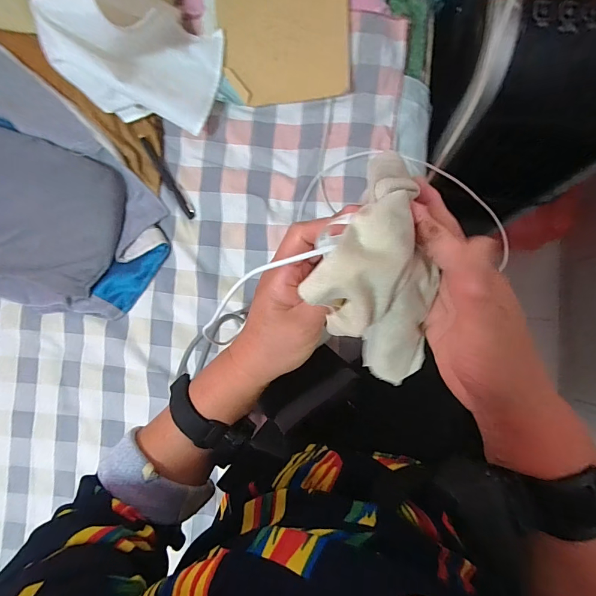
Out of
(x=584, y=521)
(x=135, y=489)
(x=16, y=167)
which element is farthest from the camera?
(x=16, y=167)

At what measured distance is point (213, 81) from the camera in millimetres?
533

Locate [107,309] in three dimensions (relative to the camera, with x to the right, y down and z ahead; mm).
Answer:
(-278, 19, 528)

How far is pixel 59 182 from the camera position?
505 millimetres

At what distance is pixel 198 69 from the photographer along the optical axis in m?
0.53

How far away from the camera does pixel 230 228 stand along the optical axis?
0.54 m

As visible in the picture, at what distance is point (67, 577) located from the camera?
0.683 feet

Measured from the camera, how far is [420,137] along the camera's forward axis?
558mm

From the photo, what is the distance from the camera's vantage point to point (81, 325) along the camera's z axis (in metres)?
0.54

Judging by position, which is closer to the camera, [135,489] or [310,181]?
[135,489]

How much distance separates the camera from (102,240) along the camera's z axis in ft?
1.72

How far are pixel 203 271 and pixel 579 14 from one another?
20.85 inches

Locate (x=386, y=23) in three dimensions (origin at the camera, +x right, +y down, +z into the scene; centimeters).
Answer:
(12.2, -37.9, 53.4)

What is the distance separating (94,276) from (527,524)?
56.3 cm

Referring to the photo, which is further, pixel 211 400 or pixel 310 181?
pixel 310 181

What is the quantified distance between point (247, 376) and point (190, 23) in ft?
1.79

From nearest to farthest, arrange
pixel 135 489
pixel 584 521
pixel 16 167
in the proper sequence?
1. pixel 584 521
2. pixel 135 489
3. pixel 16 167

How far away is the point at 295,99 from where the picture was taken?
54.2 centimetres

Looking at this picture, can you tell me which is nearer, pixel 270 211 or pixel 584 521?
pixel 584 521

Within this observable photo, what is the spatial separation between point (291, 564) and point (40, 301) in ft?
1.70

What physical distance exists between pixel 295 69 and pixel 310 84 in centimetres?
2.8

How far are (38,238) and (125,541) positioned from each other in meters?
0.45

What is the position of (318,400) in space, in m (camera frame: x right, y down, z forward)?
(0.023, 0.119, 0.412)
